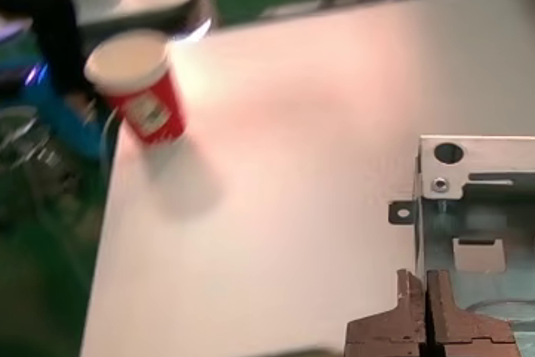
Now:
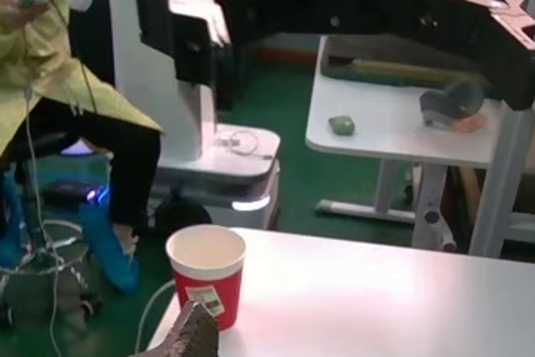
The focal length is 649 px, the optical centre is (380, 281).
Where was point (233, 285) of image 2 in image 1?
[168, 88]
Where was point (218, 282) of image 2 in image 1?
[151, 89]
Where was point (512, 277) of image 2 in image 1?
[450, 8]
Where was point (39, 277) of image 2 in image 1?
[13, 172]
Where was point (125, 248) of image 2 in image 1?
[83, 117]
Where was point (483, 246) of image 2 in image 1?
out of view
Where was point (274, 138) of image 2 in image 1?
out of view
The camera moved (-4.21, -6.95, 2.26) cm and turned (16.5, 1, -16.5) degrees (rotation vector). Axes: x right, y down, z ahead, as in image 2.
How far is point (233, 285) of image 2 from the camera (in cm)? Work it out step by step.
Same point in image 1: (168, 88)
Lens distortion: small
Without the rotation = (168, 88) rotated by (-16.5, -1, 16.5) degrees = (202, 227)
Disparity in y = 227 - 285 = -58 px
Pixels from centre = 227 - 281 = -54 px
Depth = (focal length * move down - pixels from centre * move ahead) / disparity = (649 * (-6.95) - (-54) * 2.26) / (-58) = (-4510.55 - (-122.04)) / (-58) = -4388.51 / (-58) = 75.7 cm
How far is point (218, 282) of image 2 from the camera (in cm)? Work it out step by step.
Same point in image 1: (151, 89)
Lens distortion: small
Without the rotation = (151, 89) rotated by (-16.5, -1, 16.5) degrees = (186, 223)
Disparity in y = 223 - 282 = -59 px
Pixels from centre = 223 - 281 = -58 px
Depth = (focal length * move down - pixels from centre * move ahead) / disparity = (649 * (-6.95) - (-58) * 2.26) / (-59) = (-4510.55 - (-131.08)) / (-59) = -4379.47 / (-59) = 74.2 cm
